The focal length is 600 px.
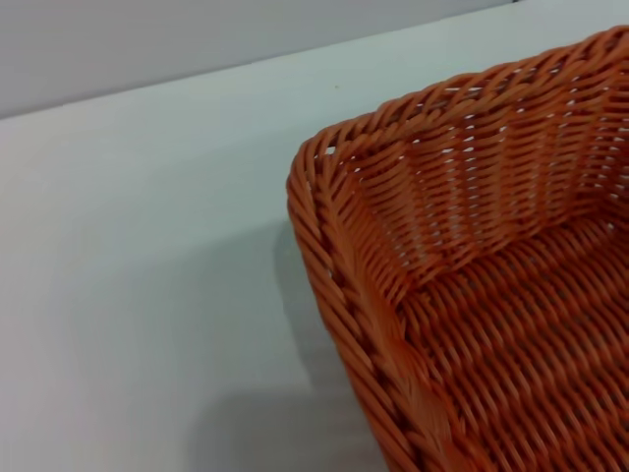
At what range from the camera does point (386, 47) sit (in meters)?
0.416

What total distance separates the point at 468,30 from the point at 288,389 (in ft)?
0.958

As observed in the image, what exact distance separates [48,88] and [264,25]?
5.54 inches

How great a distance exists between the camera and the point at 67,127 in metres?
0.371

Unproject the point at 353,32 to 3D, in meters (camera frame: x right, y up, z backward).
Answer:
(0.032, 0.143, -0.419)

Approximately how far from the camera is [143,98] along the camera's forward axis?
0.386m

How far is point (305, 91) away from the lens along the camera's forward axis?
387 mm

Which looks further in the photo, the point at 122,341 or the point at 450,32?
the point at 450,32

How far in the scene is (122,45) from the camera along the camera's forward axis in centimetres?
36.9

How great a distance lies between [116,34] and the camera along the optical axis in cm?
36.2

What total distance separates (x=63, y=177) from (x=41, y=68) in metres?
0.072

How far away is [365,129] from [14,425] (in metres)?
0.196

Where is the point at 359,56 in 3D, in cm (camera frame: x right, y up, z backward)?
(3.5, 12.4, -41.0)

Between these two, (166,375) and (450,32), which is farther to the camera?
(450,32)

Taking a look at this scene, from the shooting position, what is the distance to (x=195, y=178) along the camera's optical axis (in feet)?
1.124

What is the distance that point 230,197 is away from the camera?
1.093 feet
